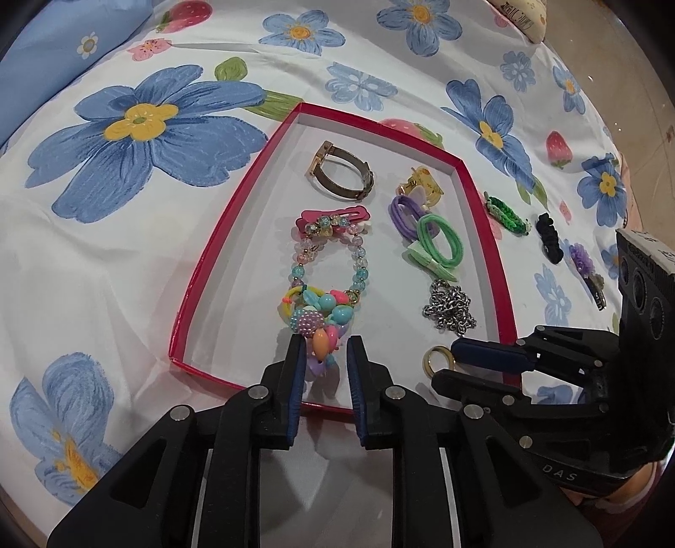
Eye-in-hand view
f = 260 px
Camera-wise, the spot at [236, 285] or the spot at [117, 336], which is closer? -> the spot at [117, 336]
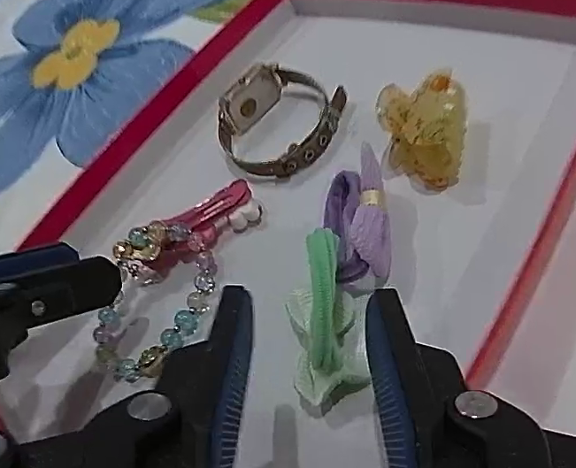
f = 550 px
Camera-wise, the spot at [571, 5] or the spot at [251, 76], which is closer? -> the spot at [571, 5]
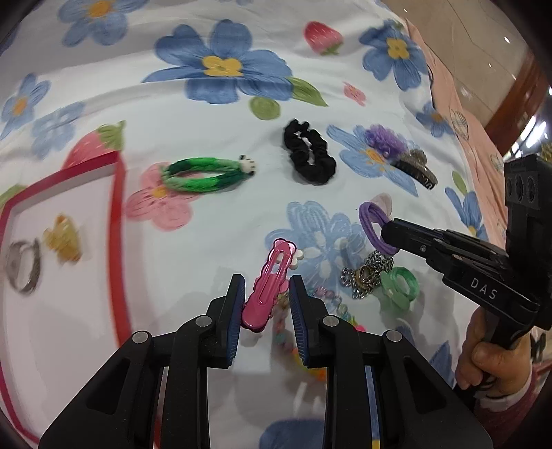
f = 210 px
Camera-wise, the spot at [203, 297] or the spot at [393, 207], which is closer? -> the spot at [203, 297]
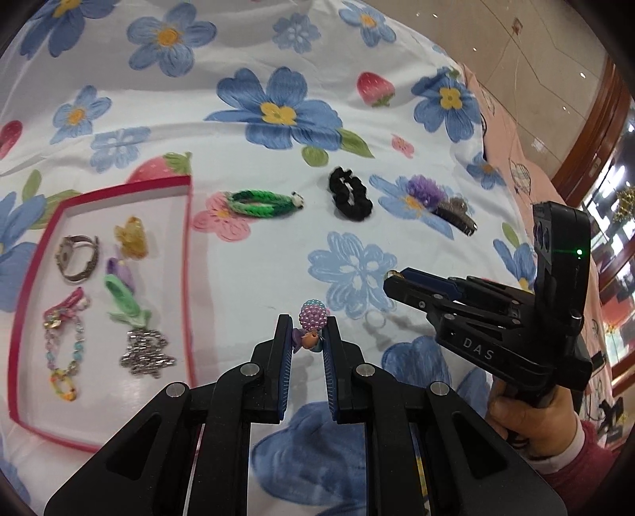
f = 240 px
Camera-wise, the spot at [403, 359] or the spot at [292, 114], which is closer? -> the spot at [403, 359]
